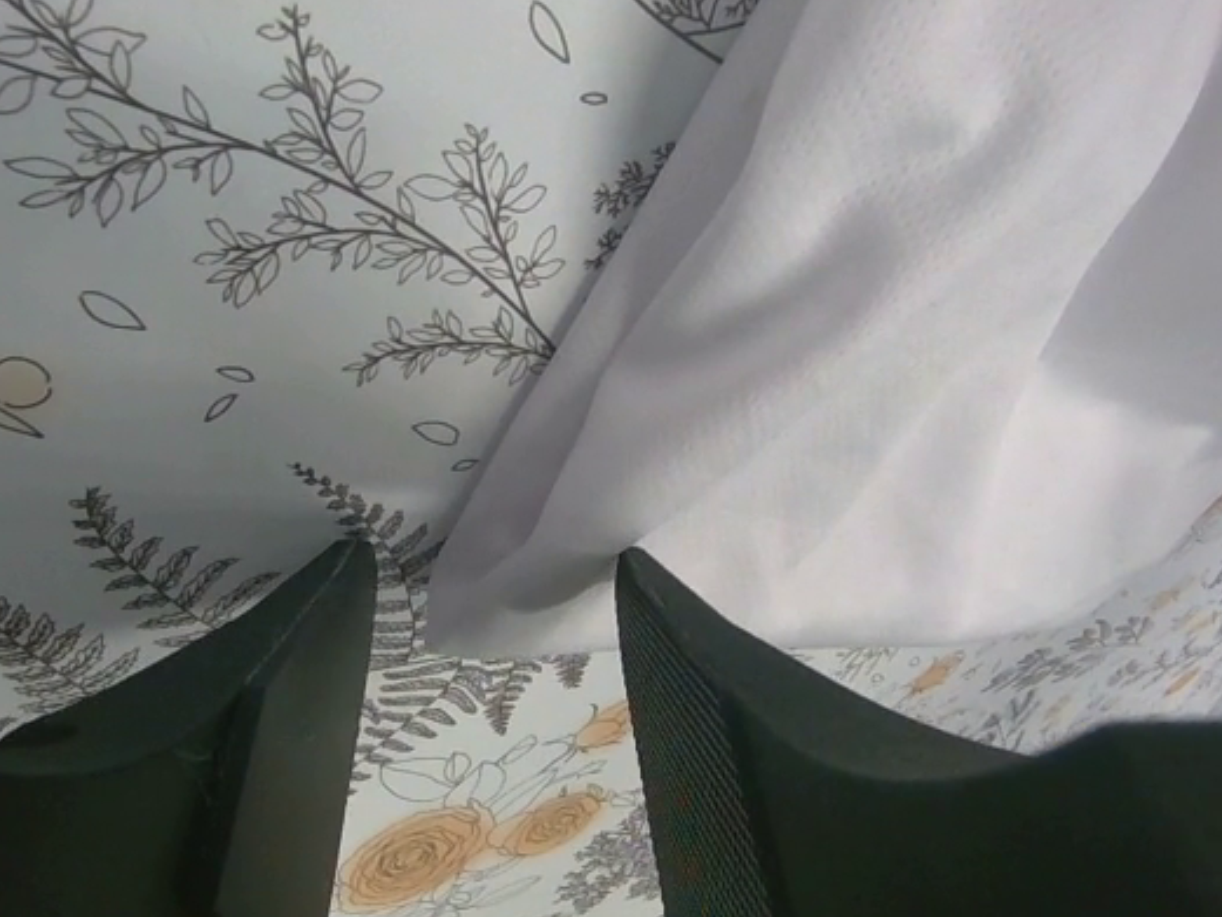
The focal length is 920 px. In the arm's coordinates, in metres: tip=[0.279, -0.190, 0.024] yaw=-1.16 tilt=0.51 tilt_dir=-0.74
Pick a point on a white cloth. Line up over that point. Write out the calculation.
White cloth: at (906, 371)
Going straight down, the gripper lands at: (466, 531)
Offset right in the image: about 0.075 m
Offset up in the image: about 0.020 m
Image right, in the arm's axes = (cos(yaw), sin(yaw)) = (cos(-1.16), sin(-1.16)) = (0.399, -0.917)
Image up, in the arm's axes = (-sin(yaw), cos(yaw)) = (0.917, 0.399)
Move = offset right * image right + offset up * image up = 0.075 * (0.399, -0.917) + 0.020 * (0.917, 0.399) = (0.048, -0.061) m
New position = tip + move = (0.279, -0.190) + (0.048, -0.061) = (0.327, -0.251) m
Distance to move = sqrt(0.048^2 + (-0.061)^2) = 0.078 m
Lined up before moving (within 0.02 m)? 0.078 >= 0.02, so no
